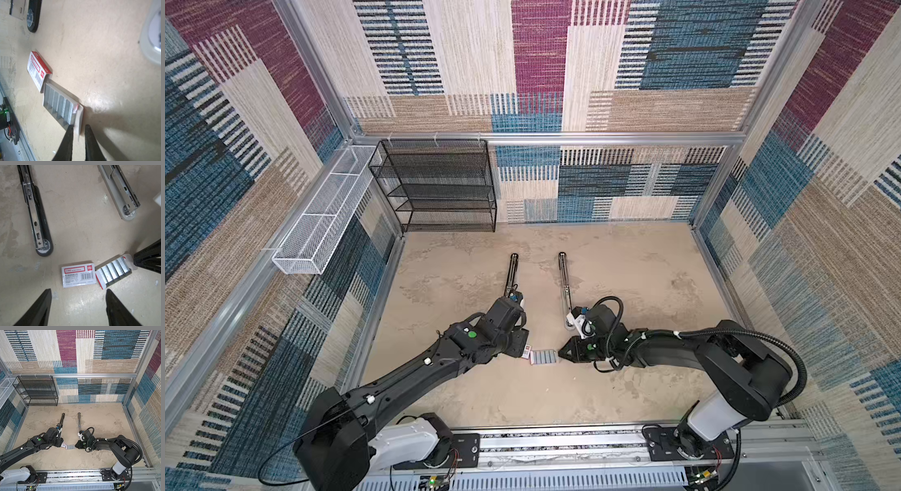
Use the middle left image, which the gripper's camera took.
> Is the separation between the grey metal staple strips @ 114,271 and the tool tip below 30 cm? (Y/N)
Y.
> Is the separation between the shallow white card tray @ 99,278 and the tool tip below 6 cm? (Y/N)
N.
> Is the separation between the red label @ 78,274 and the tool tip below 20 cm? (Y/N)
Y.
